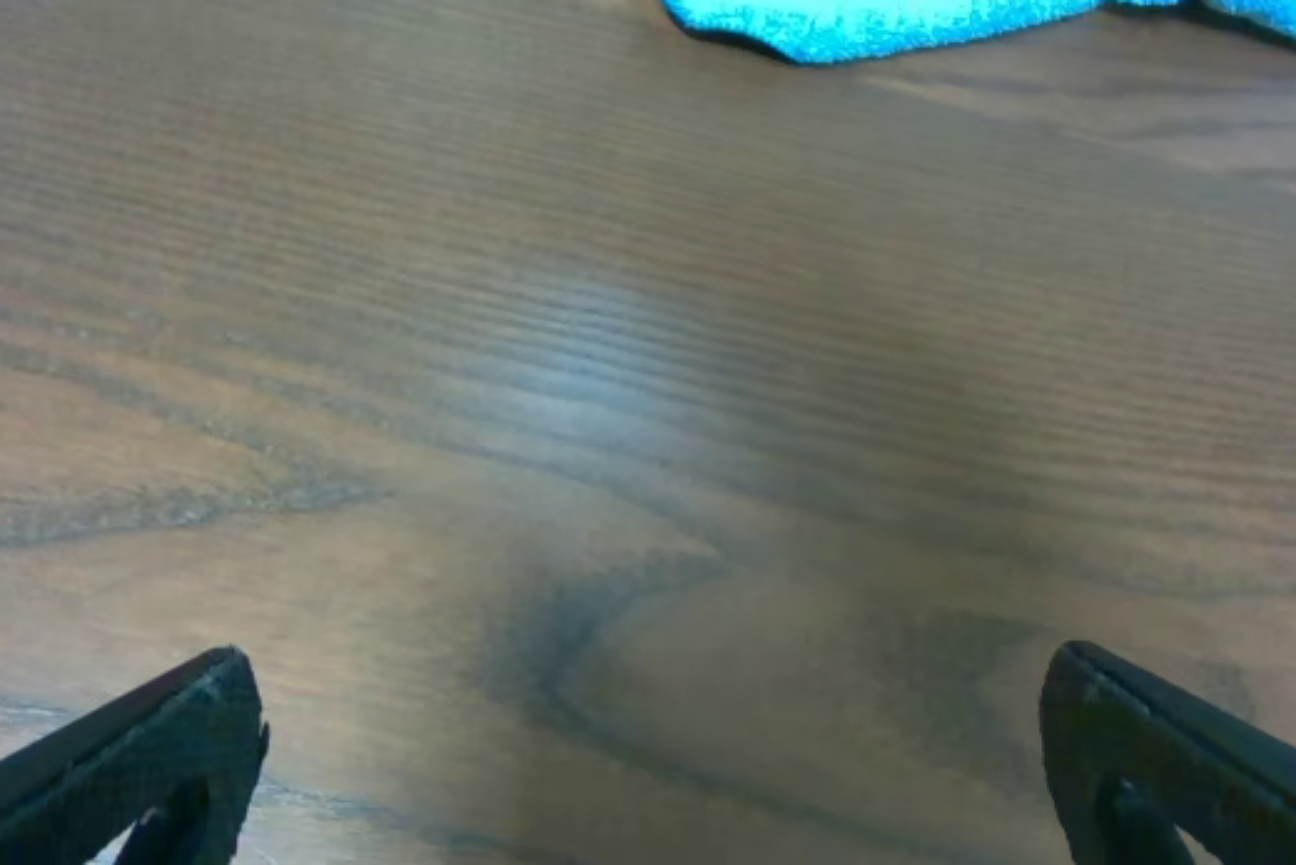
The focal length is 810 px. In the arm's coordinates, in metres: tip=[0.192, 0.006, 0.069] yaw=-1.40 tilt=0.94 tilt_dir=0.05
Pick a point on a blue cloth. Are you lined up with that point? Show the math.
Blue cloth: at (831, 16)
Going straight down, the gripper lands at: (573, 771)
Gap right in the image: about 0.073 m
Gap up in the image: about 0.229 m
Image right, in the arm's axes = (cos(yaw), sin(yaw)) = (cos(-1.40), sin(-1.40)) = (0.170, -0.985)
Image up, in the arm's axes = (-sin(yaw), cos(yaw)) = (0.985, 0.170)
Move = gap right * image right + gap up * image up = 0.073 * (0.170, -0.985) + 0.229 * (0.985, 0.170) = (0.238, -0.033) m
Target = tip + move = (0.192, 0.006) + (0.238, -0.033) = (0.430, -0.027) m
Length of the move = sqrt(0.238^2 + (-0.033)^2) = 0.240 m
Lined up (within 0.02 m)? 0.240 >= 0.02, so no
